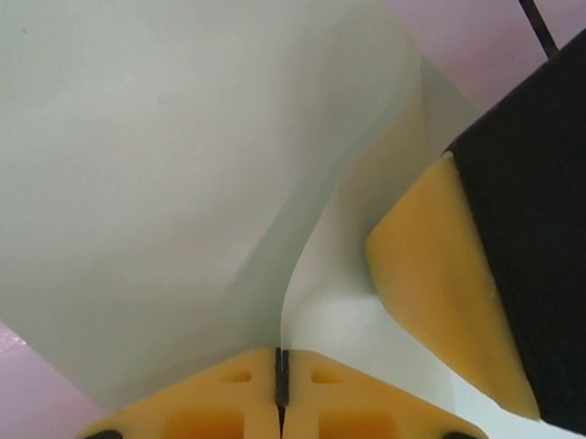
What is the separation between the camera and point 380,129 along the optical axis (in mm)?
108

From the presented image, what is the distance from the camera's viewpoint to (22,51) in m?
0.090

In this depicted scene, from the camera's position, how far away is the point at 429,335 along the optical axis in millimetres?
85

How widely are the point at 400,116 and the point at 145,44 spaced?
0.055 meters

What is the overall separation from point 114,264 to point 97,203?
0.011m

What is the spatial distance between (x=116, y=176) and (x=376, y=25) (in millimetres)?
63

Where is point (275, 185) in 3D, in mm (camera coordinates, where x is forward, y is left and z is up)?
(101, 3, 7)

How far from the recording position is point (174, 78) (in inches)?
3.82

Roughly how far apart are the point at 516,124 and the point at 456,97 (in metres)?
0.058

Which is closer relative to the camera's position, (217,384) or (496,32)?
(217,384)

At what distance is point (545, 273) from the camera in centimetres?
6.2

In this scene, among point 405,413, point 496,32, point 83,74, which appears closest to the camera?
point 405,413

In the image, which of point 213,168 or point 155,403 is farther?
point 213,168

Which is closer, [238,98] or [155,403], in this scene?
[155,403]

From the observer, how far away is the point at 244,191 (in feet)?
0.326

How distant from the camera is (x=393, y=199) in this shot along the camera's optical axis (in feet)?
0.354

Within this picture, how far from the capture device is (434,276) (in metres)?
0.077

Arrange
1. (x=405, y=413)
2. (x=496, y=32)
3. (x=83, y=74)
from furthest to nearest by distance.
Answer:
(x=496, y=32)
(x=83, y=74)
(x=405, y=413)

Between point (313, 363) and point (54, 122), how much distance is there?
0.205 ft

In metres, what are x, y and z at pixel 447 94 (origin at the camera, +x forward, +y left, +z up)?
(0.113, -0.034, 0.028)

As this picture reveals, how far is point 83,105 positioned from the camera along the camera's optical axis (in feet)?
0.302

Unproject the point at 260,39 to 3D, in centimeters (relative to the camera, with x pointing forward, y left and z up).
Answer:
(10.2, 0.7, 3.7)

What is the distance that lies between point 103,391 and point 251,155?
51 mm
